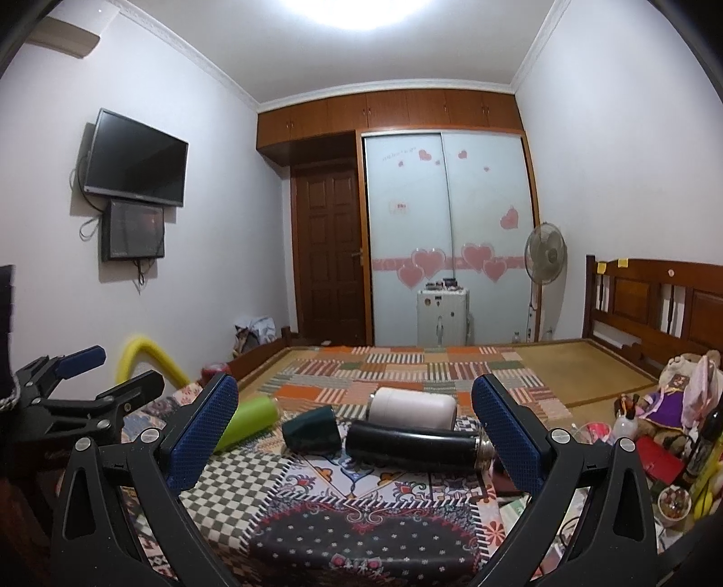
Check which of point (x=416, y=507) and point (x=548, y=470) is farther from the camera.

point (x=416, y=507)

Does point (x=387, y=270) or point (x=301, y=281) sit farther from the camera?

point (x=301, y=281)

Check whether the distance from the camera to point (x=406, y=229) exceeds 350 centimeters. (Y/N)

N

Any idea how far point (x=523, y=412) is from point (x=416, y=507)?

roughly 28 centimeters

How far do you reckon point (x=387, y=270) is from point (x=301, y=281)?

roughly 115 centimeters

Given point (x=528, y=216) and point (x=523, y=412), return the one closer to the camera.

point (x=523, y=412)

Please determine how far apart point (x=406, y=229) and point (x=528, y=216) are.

roughly 108 centimeters

